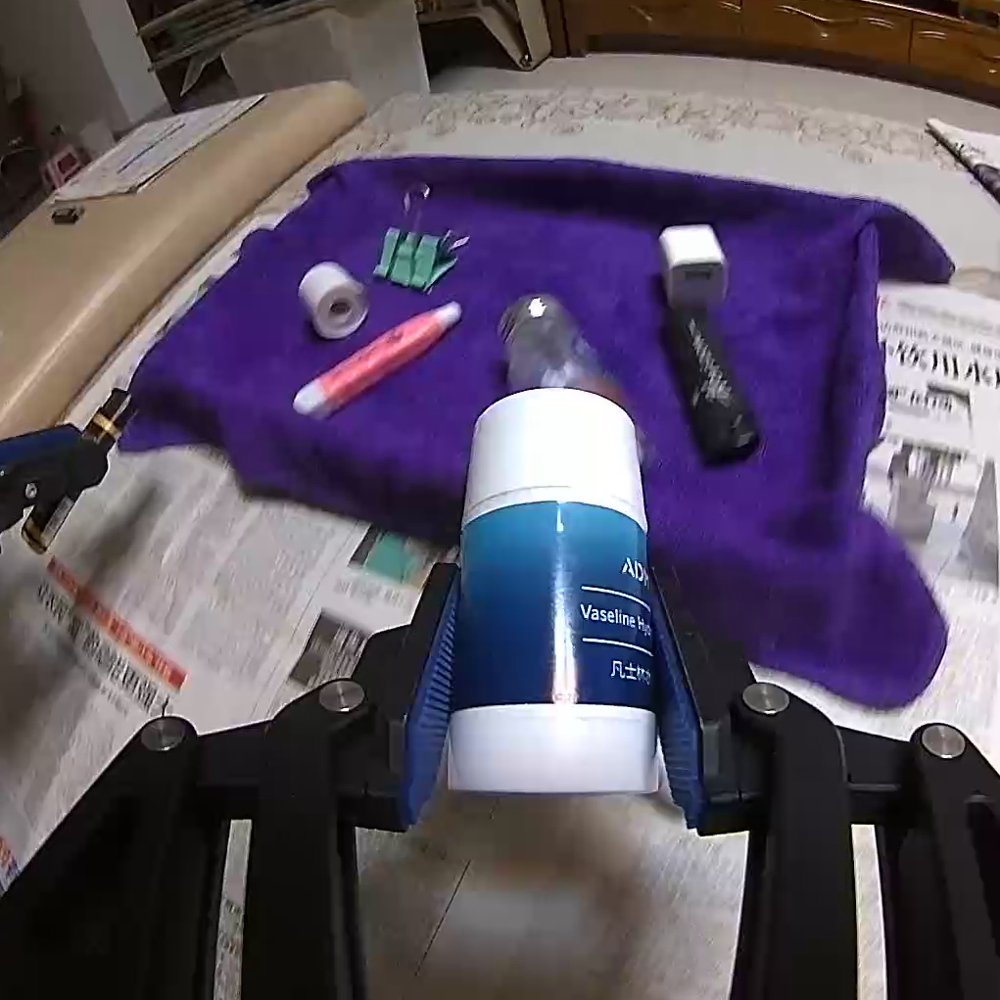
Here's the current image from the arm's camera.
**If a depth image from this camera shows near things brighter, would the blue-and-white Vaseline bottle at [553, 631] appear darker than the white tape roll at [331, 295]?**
No.

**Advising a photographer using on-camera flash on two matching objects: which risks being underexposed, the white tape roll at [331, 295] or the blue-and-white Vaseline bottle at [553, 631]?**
The white tape roll.

